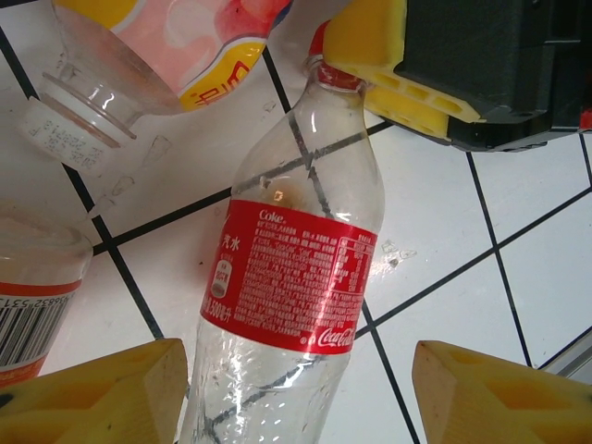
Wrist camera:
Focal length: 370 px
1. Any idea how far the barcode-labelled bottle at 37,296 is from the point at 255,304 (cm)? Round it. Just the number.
6
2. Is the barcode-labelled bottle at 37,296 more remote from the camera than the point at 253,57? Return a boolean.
False
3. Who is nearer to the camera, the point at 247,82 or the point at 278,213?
point at 278,213
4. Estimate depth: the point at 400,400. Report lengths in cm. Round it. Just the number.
22
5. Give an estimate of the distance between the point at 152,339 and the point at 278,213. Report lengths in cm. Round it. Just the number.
10
